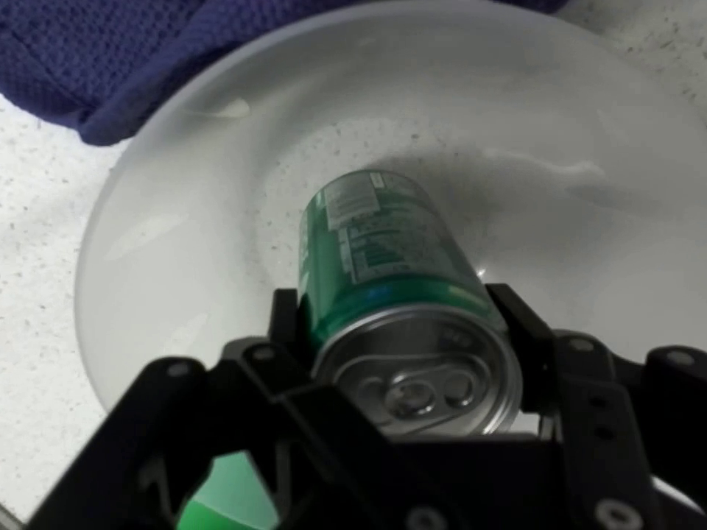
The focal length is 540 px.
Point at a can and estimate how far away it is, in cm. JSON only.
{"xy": [406, 326], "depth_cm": 13.1}
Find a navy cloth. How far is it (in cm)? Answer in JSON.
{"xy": [85, 59], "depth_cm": 20.8}
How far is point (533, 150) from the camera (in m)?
0.226
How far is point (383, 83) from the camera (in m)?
0.212
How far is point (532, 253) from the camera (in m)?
0.247
